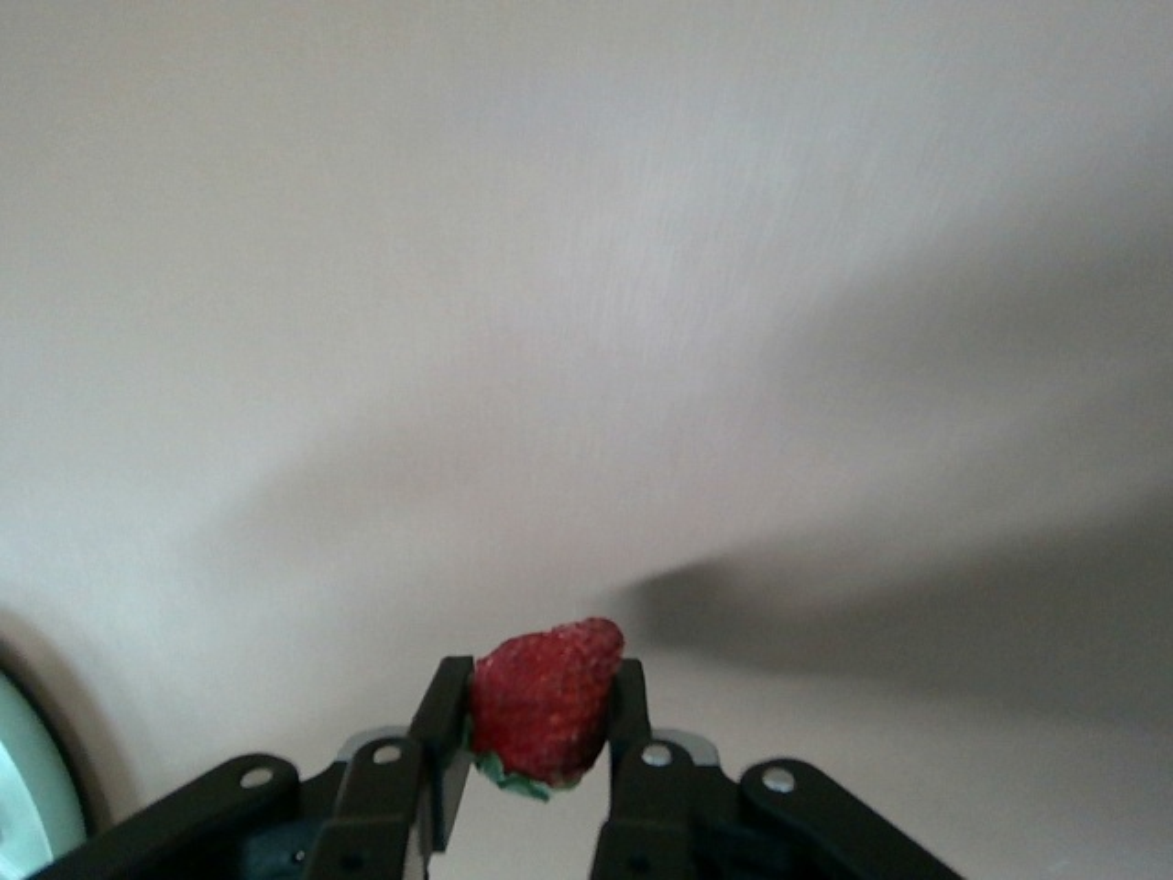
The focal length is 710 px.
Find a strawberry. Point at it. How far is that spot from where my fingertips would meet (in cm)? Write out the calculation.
Where the fingertips would meet: pixel (544, 701), depth ≈ 16.4 cm
Strawberry: pixel (539, 692), depth ≈ 13.5 cm
Ahead = object depth - fingertip depth = 13.5 - 16.4 = -2.9 cm
Right of the fingertips ≈ 0.1 cm
Down from the fingertips ≈ -1.2 cm
Distance = √(ahead² + right² + down²) = √((-2.9)² + 0.1² + (-1.2)²) = 3.1 cm
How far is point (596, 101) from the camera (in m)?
0.166
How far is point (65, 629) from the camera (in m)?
0.329
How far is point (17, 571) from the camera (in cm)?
33.6
